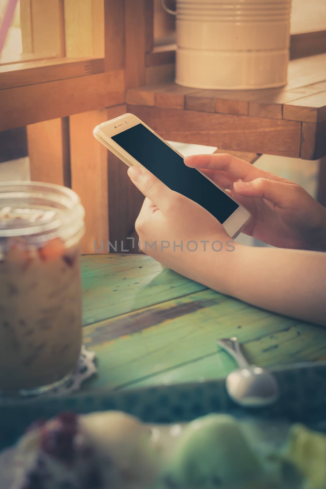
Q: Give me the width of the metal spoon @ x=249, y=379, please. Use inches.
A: About 1.4 in
